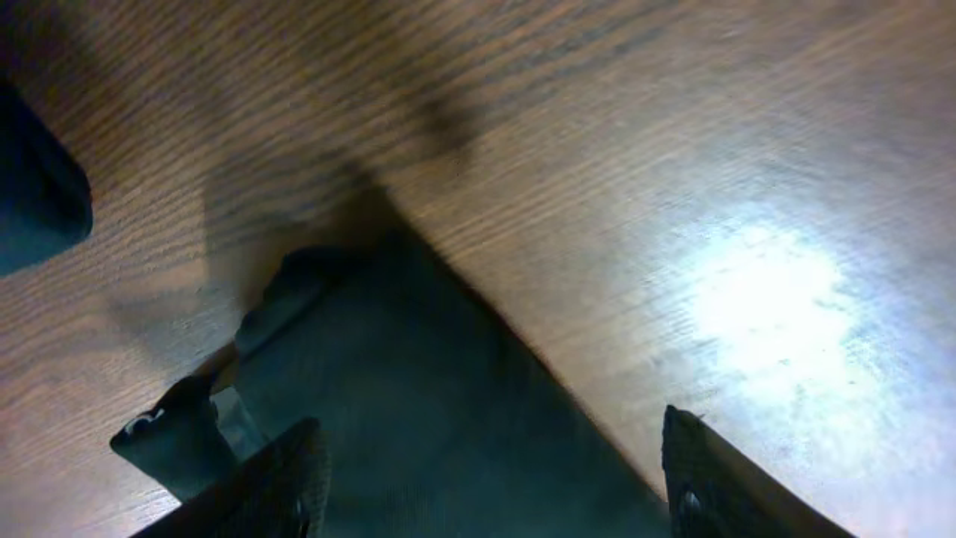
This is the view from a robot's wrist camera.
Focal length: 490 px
From fingertips to the dark garment near 45,187, what's the distance (m)?
Answer: around 0.152 meters
